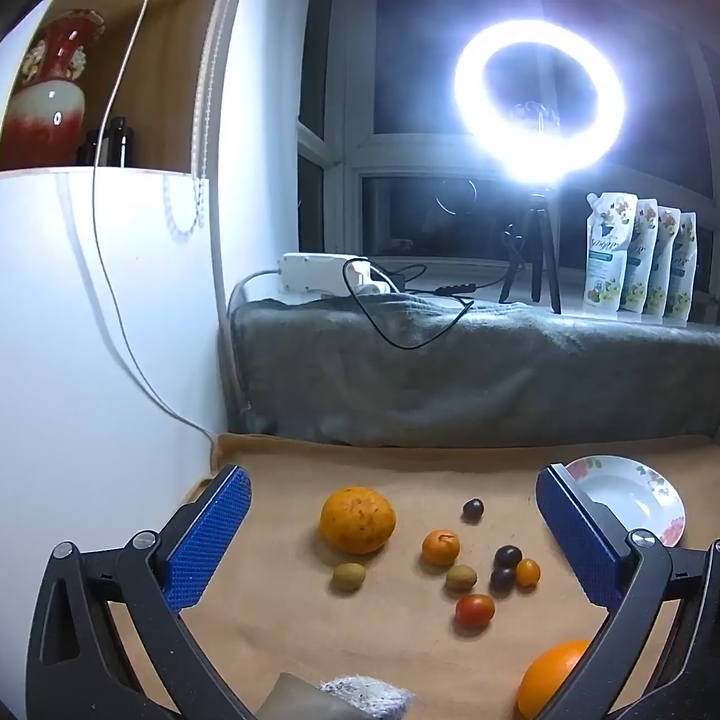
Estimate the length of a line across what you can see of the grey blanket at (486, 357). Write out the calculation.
True span ≈ 18.6 cm
Edge pixels: (484, 447), (488, 303)
Apparent span = √((488 − 484)² + (447 − 303)²) = 144 px
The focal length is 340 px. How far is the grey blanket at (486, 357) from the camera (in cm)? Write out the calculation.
Distance from the camera = focal length × true span ÷ apparent span = 340 × 18.6 ÷ 144 = 43.9 cm
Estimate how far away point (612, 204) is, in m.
0.48
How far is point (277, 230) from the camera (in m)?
0.57
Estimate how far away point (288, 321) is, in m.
0.42
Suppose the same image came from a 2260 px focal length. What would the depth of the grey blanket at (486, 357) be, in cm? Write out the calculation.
Distance from the camera = focal length × true span ÷ apparent span = 2260 × 18.6 ÷ 144 = 291.9 cm
